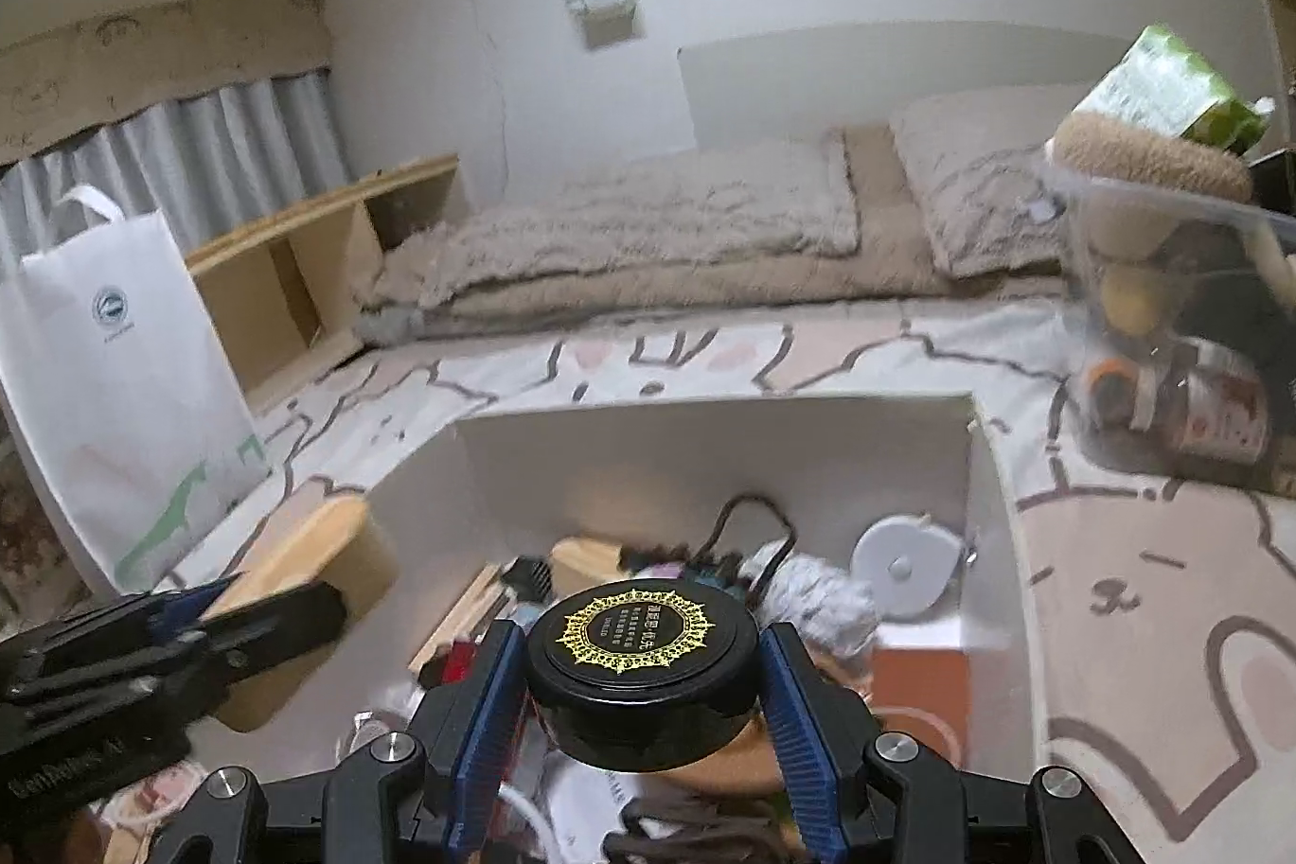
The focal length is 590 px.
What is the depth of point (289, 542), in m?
0.164
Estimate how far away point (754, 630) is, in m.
0.114
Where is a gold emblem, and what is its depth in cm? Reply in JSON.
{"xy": [641, 624], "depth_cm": 11.8}
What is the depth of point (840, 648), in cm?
24.8
